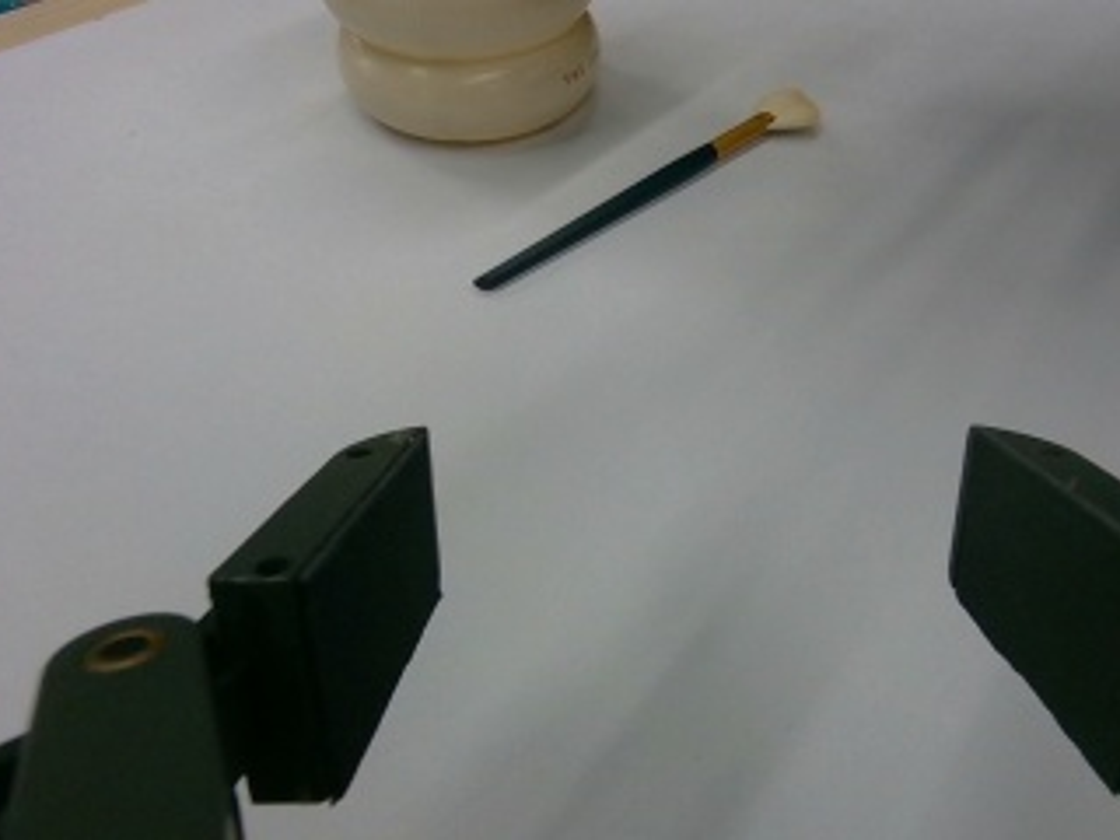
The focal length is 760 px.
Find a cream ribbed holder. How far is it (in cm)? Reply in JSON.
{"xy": [470, 71], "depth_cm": 26.2}
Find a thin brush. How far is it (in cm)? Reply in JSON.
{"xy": [782, 113], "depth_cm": 29.7}
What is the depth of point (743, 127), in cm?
29.1
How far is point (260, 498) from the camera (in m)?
0.187
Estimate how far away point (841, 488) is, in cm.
19.8
